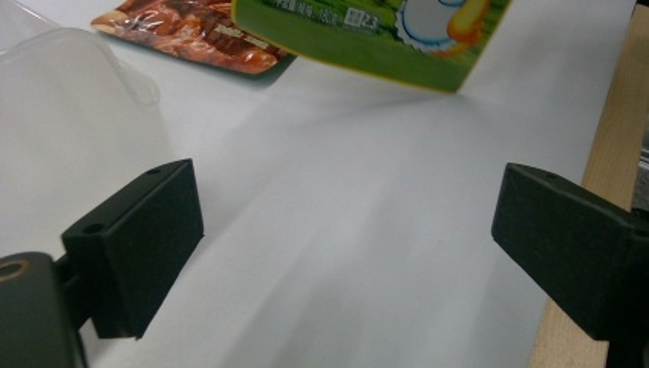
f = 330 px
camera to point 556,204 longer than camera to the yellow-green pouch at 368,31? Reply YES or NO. NO.
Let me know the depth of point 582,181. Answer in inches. 7.9 in.
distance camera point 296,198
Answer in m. 0.173 m.
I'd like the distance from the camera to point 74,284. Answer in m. 0.061 m.
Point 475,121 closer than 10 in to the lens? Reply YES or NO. YES.
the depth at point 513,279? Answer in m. 0.149 m.
